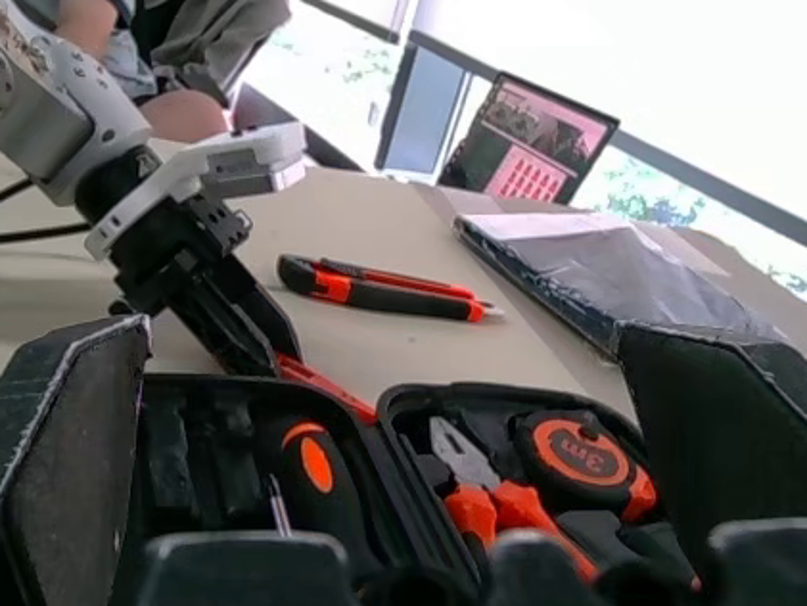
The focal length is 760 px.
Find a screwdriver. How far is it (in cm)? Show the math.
Position in the image: (319, 489)
Edges: (292, 512), (356, 485)
Size in pixels = √((356 - 292)² + (512 - 485)²) = 69 px
Real size ≈ 2.7 cm
Depth = focal length · real size / size in pixels = 760 · 2.7 / 69 = 29.7 cm
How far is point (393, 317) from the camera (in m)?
0.500
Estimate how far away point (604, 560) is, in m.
0.291
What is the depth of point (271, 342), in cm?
37.7
